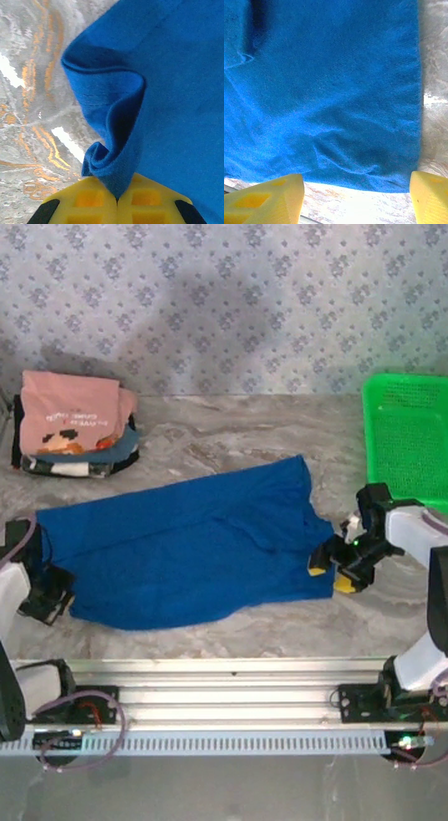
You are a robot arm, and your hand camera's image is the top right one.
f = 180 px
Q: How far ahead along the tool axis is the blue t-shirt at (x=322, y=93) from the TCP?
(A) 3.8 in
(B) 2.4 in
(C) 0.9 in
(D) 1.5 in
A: C
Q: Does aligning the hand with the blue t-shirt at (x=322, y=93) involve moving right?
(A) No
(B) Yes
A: A
